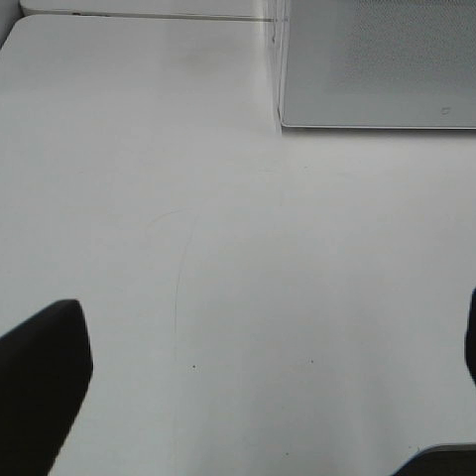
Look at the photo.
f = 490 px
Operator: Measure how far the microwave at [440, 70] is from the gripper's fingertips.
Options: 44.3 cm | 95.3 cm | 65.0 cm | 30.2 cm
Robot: 44.3 cm
